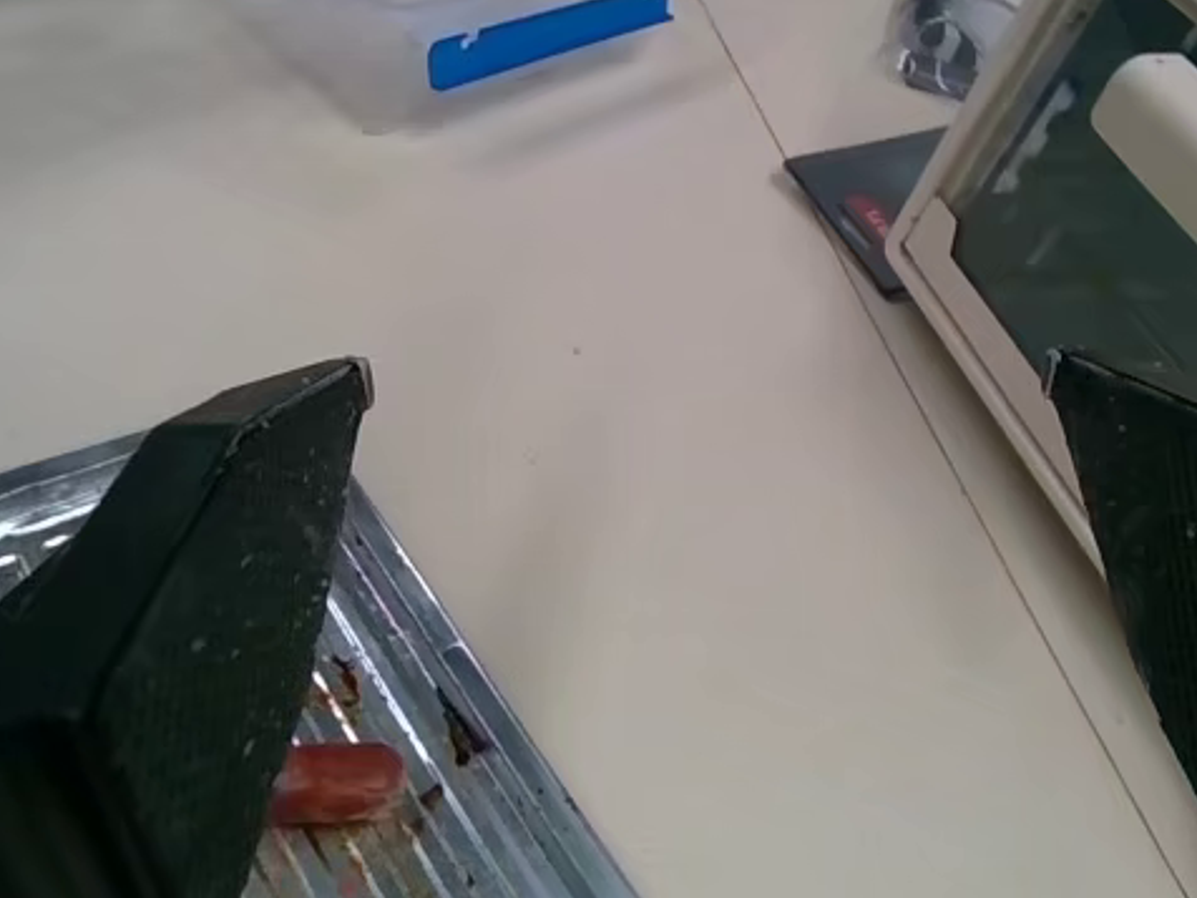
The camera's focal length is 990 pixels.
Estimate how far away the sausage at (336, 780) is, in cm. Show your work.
Actual size ≈ 1.8 cm
Edge pixels: (336, 743), (336, 823)
Size in pixels = 823 − 743 = 80 px
Distance from the camera = focal length × actual size / size in pixels = 990 × 1.8 / 80 = 22.3 cm
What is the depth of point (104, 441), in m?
0.28
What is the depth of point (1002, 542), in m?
0.37
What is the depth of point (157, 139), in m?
0.38
